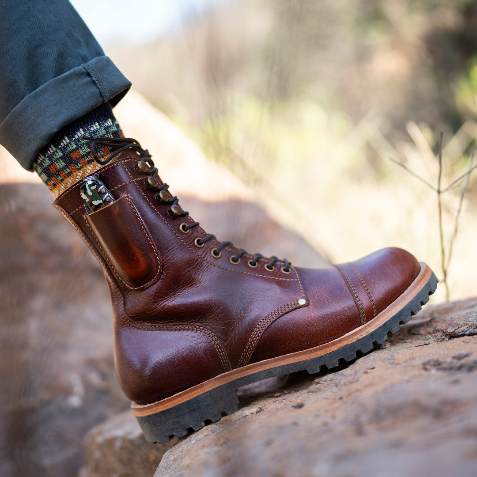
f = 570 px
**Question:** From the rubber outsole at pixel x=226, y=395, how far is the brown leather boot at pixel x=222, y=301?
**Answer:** 0.090 metres

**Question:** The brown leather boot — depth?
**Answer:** 0.542 metres

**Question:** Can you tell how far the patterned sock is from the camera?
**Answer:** 0.509 metres

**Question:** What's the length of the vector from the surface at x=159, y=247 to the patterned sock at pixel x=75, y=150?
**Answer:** 0.116 metres

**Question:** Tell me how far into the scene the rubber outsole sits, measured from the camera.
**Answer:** 0.542 metres

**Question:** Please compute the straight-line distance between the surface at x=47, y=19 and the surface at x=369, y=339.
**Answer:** 0.415 metres

